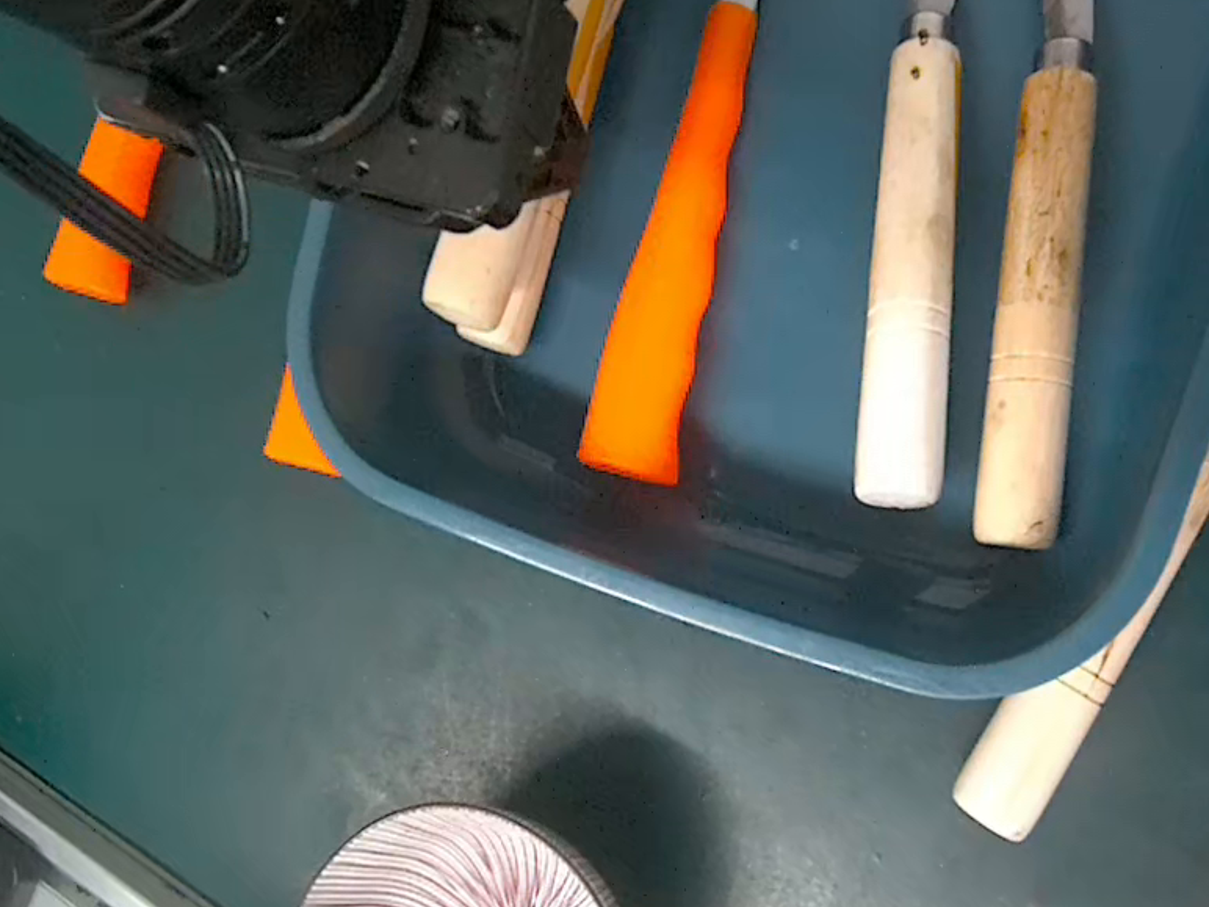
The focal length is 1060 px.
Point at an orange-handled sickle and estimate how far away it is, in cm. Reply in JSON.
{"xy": [647, 356], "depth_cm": 33.0}
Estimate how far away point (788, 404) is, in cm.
34.0
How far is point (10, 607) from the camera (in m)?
0.427
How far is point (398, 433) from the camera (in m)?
0.324
